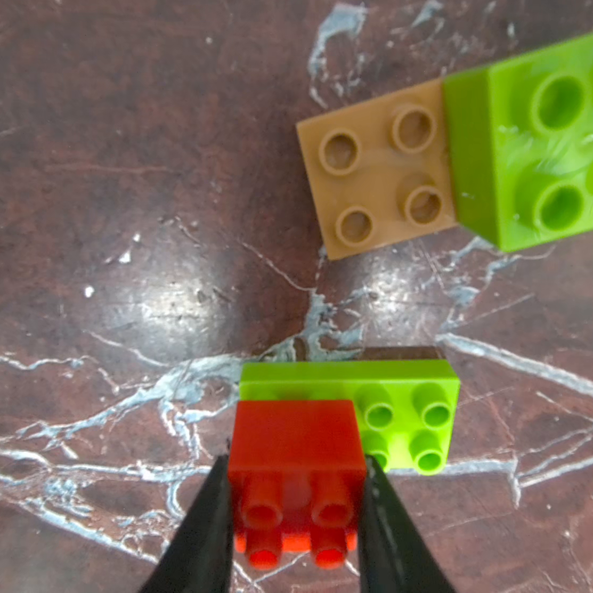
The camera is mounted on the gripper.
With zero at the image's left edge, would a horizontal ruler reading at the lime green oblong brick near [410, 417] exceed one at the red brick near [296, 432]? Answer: yes
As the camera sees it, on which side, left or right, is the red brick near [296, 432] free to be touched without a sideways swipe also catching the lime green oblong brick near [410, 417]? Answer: left
